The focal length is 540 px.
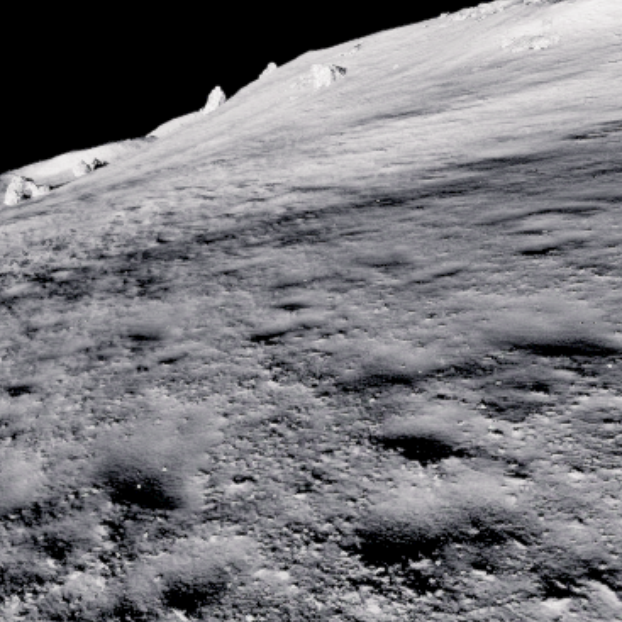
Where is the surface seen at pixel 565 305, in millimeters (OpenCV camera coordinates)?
(2746, -85, 6311)

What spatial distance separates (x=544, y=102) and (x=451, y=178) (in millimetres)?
11237

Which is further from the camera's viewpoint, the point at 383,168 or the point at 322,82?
the point at 322,82

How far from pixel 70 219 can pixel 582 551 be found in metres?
30.4

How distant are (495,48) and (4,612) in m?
43.2

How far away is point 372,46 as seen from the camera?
59846mm

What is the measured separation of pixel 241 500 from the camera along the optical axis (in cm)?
428

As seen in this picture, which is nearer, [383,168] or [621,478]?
[621,478]

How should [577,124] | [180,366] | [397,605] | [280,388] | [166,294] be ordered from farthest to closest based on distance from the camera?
[577,124], [166,294], [180,366], [280,388], [397,605]

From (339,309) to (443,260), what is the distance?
6.89 feet

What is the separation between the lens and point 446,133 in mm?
22831

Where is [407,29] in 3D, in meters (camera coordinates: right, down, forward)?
(10.51, -31.50, 60.08)

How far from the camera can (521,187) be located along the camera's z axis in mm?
12267

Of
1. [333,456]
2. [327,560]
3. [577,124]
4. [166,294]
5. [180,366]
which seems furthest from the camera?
[577,124]

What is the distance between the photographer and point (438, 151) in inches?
778

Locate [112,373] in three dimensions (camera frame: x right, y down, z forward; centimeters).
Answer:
(-276, 85, 729)

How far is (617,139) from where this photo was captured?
585 inches

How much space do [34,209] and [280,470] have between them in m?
48.2

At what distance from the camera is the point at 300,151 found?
28618 mm

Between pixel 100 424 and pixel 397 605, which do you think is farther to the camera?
pixel 100 424

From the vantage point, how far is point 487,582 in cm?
324

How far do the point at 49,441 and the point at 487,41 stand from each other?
43647 mm

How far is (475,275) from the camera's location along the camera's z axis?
25.6 ft
